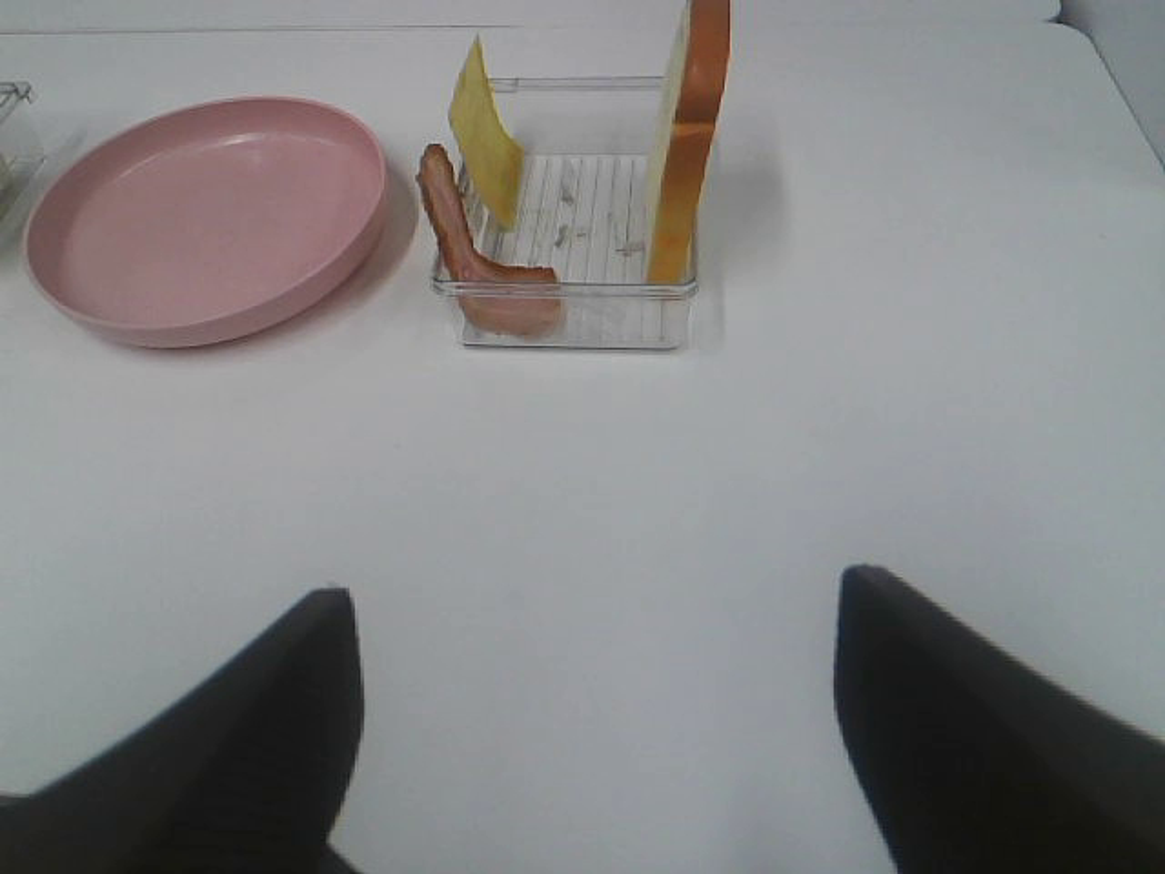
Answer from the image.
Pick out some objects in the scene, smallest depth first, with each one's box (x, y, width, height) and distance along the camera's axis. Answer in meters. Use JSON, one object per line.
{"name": "brown sausage", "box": [417, 144, 145, 195], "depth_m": 0.463}
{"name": "yellow chip", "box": [450, 38, 74, 191], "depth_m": 0.531}
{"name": "pink plate", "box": [25, 98, 361, 250], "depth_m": 0.552}
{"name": "clear glass container", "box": [431, 76, 266, 274], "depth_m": 0.584}
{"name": "clear glass container", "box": [0, 82, 44, 153], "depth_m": 0.624}

